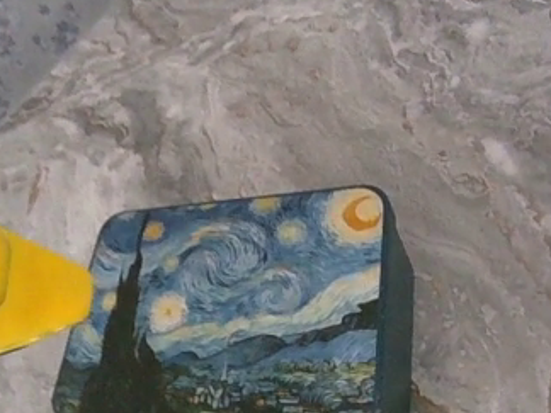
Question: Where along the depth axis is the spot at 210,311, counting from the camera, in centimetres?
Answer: 33.4 cm from the camera.

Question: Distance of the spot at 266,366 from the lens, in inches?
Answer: It's about 12.1 in away.

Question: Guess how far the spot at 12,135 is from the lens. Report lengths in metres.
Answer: Its depth is about 0.616 m.

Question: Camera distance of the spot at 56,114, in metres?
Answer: About 0.608 m.

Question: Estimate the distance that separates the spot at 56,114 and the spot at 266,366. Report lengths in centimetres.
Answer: About 39.5 cm, straight-line.

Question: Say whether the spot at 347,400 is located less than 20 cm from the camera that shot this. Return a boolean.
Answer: false

